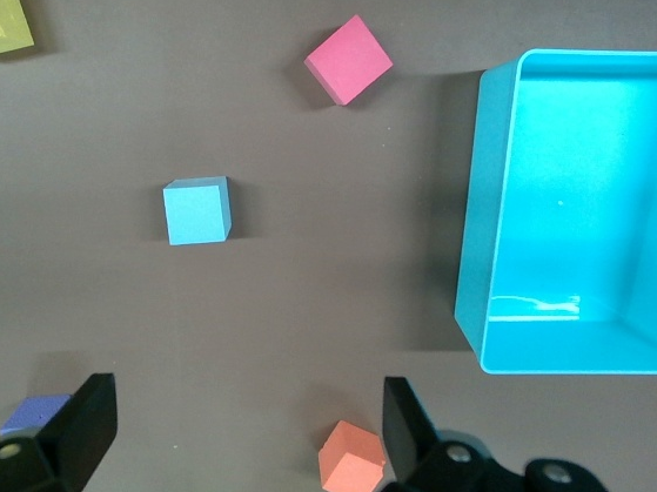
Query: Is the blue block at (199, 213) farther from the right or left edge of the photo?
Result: Right
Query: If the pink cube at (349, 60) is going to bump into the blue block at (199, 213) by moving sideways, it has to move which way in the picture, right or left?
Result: Left
